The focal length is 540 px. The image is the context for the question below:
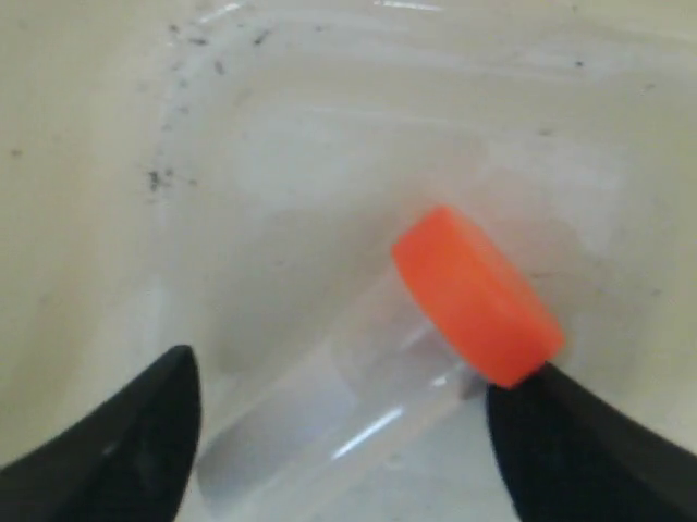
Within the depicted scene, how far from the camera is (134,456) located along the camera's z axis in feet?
0.290

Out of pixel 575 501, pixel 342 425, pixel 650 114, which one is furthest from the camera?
pixel 342 425

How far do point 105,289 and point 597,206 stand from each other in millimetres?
109

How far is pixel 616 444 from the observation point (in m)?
0.078

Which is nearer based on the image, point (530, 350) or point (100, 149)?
point (530, 350)

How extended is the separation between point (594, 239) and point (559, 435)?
4.2 centimetres

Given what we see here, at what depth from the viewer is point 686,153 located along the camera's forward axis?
104 millimetres

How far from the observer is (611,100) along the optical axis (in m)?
0.103

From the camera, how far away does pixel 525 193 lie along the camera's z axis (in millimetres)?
110

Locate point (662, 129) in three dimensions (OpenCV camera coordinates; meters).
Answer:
(0.060, -0.021, 0.103)

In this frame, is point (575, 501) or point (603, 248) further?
point (603, 248)

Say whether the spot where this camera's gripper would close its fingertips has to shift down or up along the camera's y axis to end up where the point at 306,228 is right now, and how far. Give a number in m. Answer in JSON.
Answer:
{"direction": "up", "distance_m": 0.034}

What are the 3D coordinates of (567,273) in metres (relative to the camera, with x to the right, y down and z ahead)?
(0.046, 0.007, 0.113)

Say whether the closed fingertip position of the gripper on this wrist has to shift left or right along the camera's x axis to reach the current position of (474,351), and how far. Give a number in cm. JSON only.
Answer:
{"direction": "right", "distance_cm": 2.2}

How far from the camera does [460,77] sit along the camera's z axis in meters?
0.105

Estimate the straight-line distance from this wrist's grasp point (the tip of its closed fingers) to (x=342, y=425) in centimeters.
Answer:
1.3

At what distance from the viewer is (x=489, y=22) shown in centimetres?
10.2

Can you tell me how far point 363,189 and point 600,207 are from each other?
48 millimetres

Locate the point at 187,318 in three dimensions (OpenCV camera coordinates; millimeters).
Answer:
(-37, 19, 127)

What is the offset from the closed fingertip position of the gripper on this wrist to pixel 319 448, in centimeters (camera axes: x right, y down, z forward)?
(-0.6, 1.8, 0.7)

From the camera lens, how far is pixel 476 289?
0.090 metres

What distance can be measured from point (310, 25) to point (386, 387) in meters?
0.080

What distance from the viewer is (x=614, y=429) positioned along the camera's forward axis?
83mm

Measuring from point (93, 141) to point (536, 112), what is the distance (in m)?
0.090

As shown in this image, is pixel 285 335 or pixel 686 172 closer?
pixel 686 172

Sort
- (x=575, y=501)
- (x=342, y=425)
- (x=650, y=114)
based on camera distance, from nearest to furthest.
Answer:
1. (x=575, y=501)
2. (x=650, y=114)
3. (x=342, y=425)
